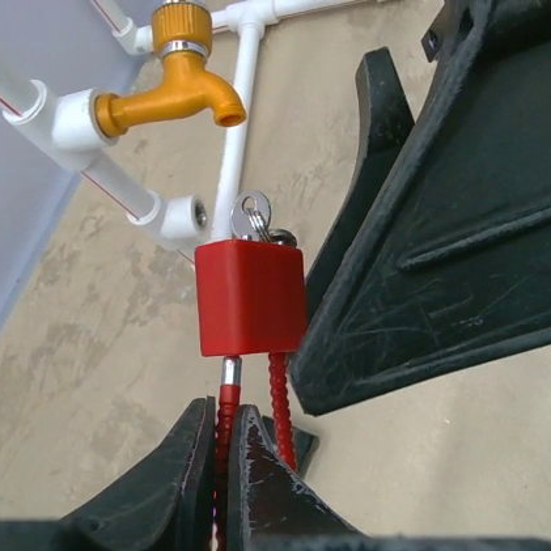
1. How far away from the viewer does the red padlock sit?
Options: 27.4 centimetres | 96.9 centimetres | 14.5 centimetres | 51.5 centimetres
14.5 centimetres
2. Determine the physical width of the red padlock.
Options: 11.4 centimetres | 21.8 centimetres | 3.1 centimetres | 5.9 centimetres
3.1 centimetres
